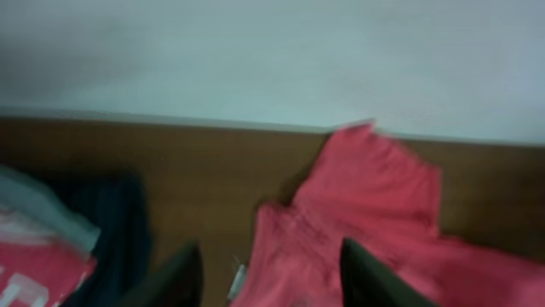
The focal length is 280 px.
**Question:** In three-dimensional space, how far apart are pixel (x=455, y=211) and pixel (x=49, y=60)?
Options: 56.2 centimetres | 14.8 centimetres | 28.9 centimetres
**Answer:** 56.2 centimetres

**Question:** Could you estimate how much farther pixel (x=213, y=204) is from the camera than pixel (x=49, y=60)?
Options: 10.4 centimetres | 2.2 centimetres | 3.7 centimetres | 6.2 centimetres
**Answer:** 10.4 centimetres

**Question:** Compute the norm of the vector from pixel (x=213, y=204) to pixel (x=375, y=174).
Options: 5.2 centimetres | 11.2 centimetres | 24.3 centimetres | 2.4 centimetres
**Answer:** 24.3 centimetres

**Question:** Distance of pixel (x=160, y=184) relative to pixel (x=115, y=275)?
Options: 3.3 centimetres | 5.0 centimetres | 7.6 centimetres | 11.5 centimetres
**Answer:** 11.5 centimetres

